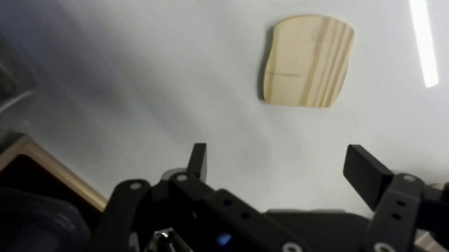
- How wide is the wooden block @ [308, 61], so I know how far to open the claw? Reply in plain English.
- 2.7 inches wide.
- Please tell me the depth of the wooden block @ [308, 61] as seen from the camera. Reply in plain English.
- About 8.0 inches.
